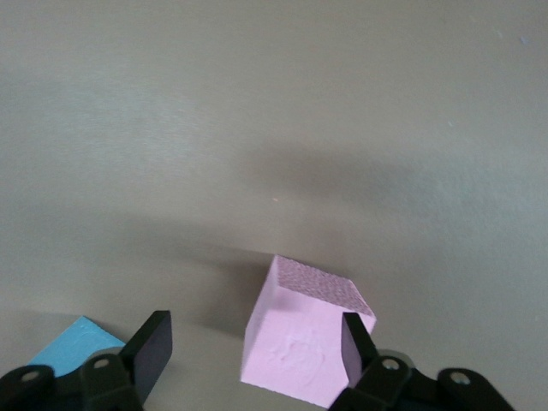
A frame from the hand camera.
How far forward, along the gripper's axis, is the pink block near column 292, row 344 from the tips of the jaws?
23 mm in the pointing direction.

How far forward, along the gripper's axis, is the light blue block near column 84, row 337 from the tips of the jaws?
63 mm in the pointing direction.

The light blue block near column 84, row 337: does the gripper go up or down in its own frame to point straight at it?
Shift down.

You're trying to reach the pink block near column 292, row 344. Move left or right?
Right, that's it.

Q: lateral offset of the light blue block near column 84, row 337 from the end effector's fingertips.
Close to 124 mm to the left.

